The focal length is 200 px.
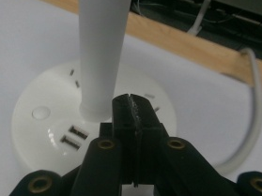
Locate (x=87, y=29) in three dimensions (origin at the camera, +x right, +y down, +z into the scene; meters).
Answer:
(-0.019, -0.030, 0.089)

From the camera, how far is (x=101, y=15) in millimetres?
83

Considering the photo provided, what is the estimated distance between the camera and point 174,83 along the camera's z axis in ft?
0.724

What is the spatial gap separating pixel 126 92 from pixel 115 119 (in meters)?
0.074

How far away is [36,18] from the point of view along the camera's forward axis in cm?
26.3

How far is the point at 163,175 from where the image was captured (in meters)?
0.073

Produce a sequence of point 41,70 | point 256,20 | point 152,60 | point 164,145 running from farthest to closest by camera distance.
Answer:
point 256,20, point 152,60, point 41,70, point 164,145

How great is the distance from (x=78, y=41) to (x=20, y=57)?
0.227ft

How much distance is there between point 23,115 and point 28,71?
8.4 cm

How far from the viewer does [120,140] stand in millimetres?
79

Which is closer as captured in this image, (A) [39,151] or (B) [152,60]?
(A) [39,151]

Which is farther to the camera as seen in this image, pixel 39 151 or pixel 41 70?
pixel 41 70

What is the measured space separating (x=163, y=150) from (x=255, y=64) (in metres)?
0.234

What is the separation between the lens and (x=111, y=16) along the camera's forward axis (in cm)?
8.4

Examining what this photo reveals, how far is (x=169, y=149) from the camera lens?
72mm

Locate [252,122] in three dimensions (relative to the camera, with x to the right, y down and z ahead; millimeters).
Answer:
(112, 23, 203)

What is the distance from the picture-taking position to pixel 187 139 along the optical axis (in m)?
0.176

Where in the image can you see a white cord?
(254,125)

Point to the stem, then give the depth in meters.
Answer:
(101, 50), 0.095 meters
